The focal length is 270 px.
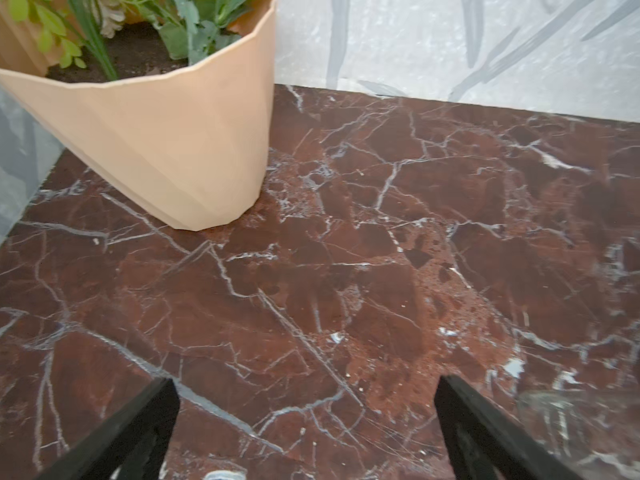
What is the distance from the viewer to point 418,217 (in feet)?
1.11

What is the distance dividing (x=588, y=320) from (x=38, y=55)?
0.56 metres

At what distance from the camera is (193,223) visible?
278 millimetres

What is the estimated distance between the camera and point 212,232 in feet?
1.00

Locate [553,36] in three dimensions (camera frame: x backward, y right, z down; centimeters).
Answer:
(-38.7, 31.9, -26.3)

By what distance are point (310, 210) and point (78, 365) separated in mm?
268

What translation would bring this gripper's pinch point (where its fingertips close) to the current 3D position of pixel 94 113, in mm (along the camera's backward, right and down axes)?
(-48, -121, -116)

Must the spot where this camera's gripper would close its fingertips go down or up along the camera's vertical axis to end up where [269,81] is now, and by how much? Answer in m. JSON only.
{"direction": "up", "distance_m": 0.168}

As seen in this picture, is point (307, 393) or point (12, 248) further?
point (12, 248)

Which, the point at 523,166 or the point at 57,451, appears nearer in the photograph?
the point at 57,451

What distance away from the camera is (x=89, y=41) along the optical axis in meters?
0.17

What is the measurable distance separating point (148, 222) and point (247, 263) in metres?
0.13

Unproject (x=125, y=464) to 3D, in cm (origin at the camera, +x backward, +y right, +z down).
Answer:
(-7.3, -5.5, 5.9)

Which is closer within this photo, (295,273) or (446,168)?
(295,273)

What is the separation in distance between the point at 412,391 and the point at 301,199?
22.3cm

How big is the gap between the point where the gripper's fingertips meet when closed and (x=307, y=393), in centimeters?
16.7

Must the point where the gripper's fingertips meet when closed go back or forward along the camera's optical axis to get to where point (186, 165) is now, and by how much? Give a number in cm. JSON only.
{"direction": "forward", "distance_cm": 9.9}

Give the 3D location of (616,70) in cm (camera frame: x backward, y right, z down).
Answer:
(-41.9, 43.5, -23.5)

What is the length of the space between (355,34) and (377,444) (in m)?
0.47

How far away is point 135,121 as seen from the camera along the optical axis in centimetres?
15.1

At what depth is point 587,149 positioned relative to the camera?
422 mm

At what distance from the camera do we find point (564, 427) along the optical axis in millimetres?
253

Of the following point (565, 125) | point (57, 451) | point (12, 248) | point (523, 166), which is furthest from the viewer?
point (565, 125)

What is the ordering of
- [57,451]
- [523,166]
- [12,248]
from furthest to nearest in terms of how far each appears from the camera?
[523,166]
[12,248]
[57,451]

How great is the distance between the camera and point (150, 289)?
0.879ft

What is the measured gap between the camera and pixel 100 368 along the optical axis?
233 mm

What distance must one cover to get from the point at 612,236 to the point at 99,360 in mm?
587
